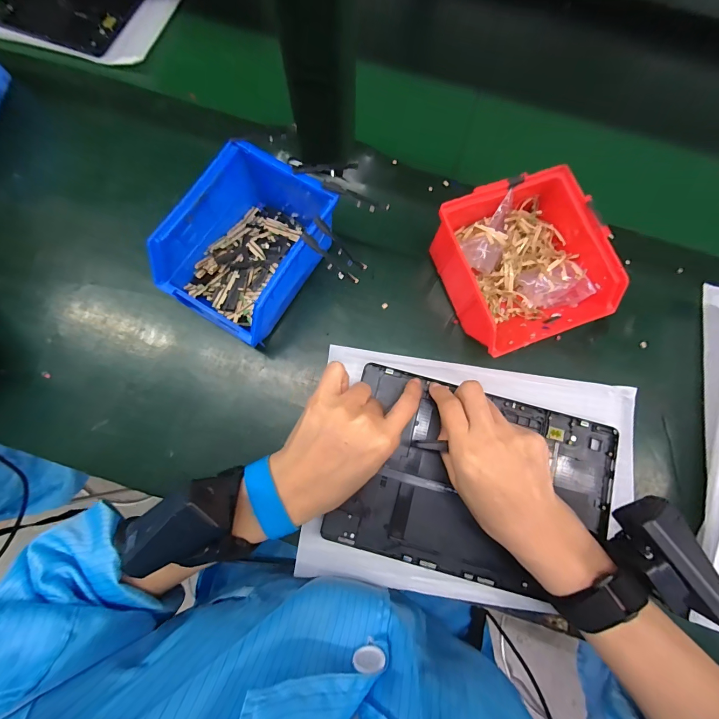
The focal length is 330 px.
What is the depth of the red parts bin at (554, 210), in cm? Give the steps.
Edge pixels: (446, 294), (608, 229)
Physical size ≈ 15.8 cm
Apparent size = √((608 − 446)² + (294 − 229)²) = 175 px
Depth = focal length × physical size / apparent size = 330 × 15.8 / 175 = 29.8 cm
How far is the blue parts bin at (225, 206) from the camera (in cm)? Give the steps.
Edge pixels: (291, 167), (192, 310)
Physical size ≈ 15.5 cm
Apparent size = √((291 − 192)² + (310 − 167)²) = 174 px
Depth = focal length × physical size / apparent size = 330 × 15.5 / 174 = 29.4 cm
